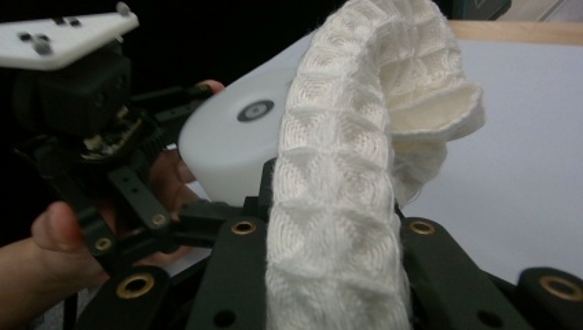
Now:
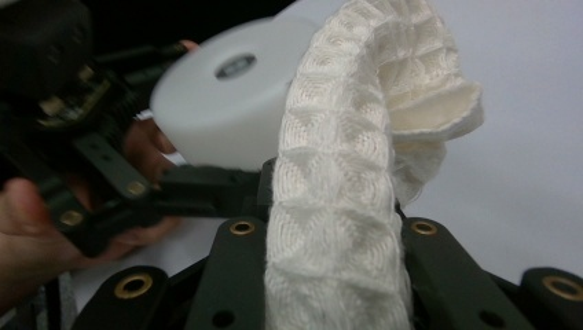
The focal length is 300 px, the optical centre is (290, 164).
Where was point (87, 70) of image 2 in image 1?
[124, 110]
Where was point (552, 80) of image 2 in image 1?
[532, 126]
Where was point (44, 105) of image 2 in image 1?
[87, 142]
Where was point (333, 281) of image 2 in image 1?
moved
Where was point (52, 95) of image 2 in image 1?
[95, 134]
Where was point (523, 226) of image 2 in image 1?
[504, 260]
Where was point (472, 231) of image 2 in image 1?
hidden
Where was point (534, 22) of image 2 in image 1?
[518, 71]
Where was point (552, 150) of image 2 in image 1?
[531, 192]
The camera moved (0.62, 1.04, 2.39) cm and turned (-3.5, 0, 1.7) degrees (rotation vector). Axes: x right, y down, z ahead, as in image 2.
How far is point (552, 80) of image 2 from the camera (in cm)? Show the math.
Match in image 1: (532, 126)
Lens distortion: small
Without the rotation = (532, 126) rotated by (3.5, 0, -1.7) degrees = (533, 100)
Disparity in y = 100 - 80 = 20 px
Pixels from centre = 100 - 164 = -64 px
Depth = (focal length * move down - pixels from centre * move ahead) / disparity = (300 * 1.04 - (-64) * 2.39) / 20 = (312 - (-152.96)) / 20 = 464.96 / 20 = 23.2 cm
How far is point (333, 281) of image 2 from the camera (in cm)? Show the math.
Match in image 1: it moved, so can't triangulate
Depth ~ 5.8 cm
